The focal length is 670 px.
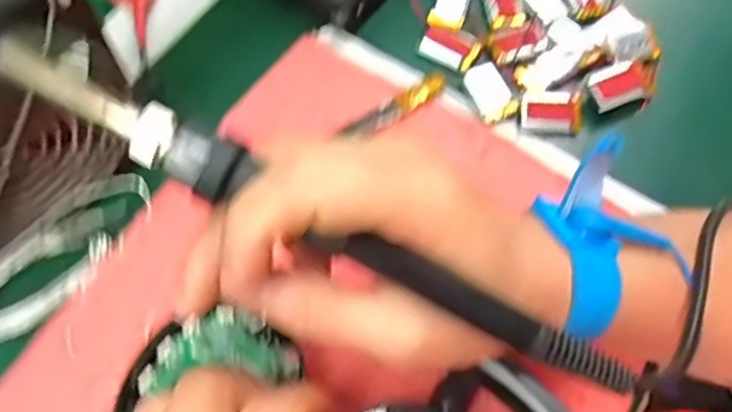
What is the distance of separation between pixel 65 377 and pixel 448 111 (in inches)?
8.57

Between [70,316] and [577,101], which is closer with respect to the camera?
[70,316]

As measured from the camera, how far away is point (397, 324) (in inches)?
7.90

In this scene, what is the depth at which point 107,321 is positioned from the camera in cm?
29.4

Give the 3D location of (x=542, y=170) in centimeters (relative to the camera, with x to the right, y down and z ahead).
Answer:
(8.7, -1.8, 33.0)

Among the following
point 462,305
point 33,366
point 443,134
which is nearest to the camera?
point 462,305

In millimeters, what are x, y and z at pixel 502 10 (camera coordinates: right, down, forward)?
(77, -110, 376)

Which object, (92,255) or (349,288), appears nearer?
(349,288)

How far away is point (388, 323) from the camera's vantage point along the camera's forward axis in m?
0.201

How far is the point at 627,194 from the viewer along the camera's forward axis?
338mm

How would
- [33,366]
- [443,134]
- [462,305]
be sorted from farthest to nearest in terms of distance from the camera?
[443,134], [33,366], [462,305]

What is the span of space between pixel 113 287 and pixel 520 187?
194 mm

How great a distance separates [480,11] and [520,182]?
4.51 inches

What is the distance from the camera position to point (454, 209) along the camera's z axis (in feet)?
0.637

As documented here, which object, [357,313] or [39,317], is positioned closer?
[357,313]

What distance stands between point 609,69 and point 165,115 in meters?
0.247

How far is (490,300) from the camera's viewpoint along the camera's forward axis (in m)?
0.197

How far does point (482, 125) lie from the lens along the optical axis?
344 millimetres

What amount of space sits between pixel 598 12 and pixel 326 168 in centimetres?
26.8

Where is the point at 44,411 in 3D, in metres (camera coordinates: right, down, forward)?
(-0.131, 0.084, 0.277)

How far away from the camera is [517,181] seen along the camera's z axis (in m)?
0.328

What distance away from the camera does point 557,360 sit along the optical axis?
194 mm

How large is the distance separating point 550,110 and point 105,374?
9.70 inches
